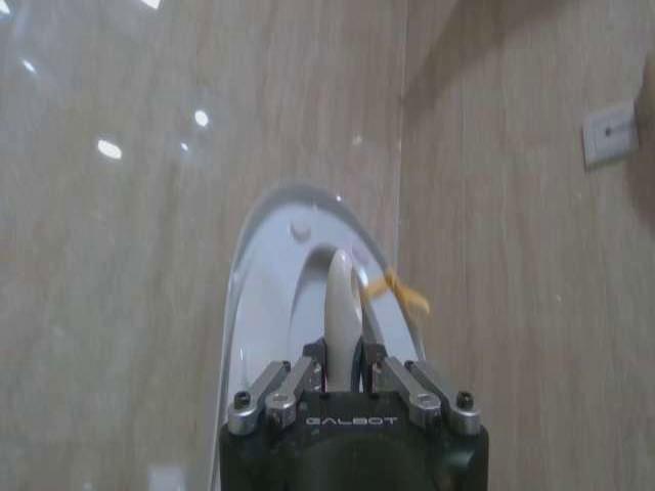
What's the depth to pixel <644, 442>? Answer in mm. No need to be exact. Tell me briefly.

Somewhere near 557 mm.

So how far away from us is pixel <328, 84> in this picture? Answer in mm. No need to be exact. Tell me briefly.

1033 mm.

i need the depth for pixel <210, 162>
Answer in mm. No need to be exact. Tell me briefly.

Close to 758 mm.

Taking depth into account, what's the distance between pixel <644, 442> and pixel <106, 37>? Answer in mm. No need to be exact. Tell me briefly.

It comes to 1142 mm.

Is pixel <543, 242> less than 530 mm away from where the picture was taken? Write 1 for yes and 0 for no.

0

